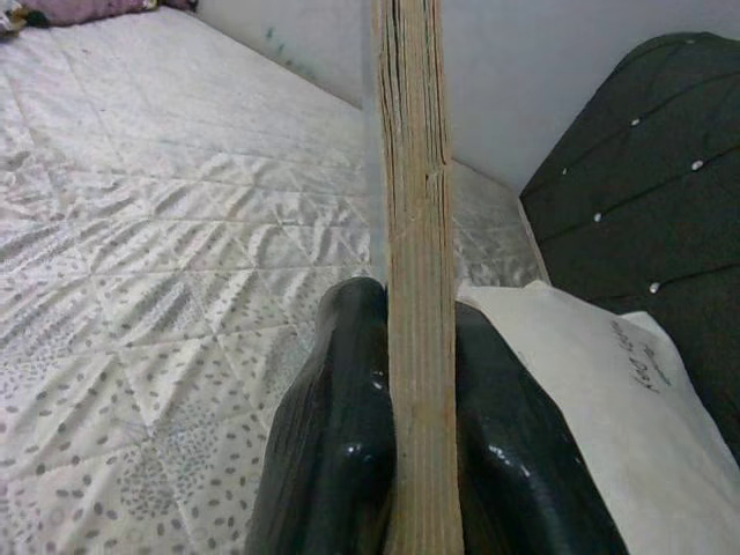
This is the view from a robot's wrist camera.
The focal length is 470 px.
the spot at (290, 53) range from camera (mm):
1301
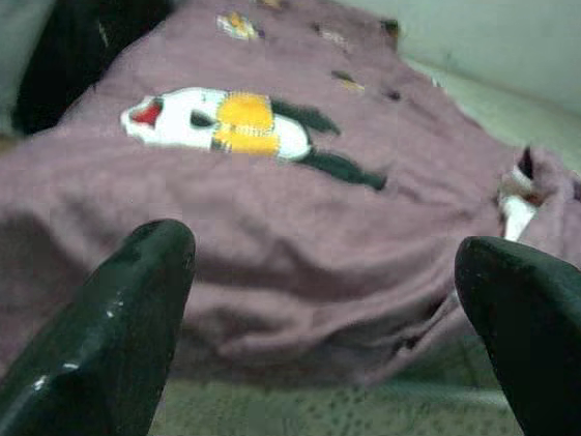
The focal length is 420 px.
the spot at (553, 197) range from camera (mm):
331
